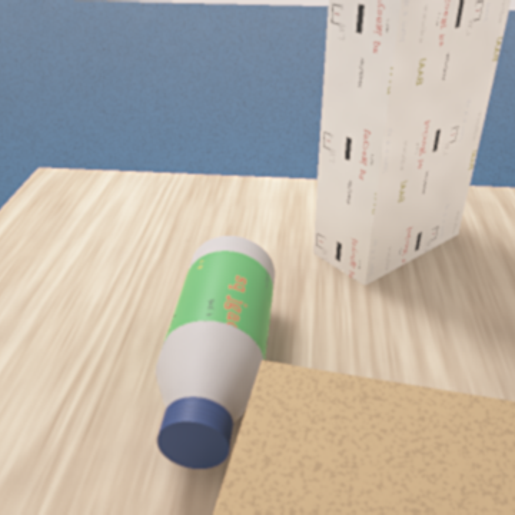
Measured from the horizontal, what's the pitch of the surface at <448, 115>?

About 90 degrees

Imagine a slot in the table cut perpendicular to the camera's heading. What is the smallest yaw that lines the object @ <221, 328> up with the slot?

About 84 degrees

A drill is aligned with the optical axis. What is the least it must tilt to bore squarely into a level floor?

About 56 degrees

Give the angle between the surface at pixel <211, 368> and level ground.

About 28 degrees

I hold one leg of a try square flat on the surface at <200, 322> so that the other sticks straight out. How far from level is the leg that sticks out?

About 80 degrees

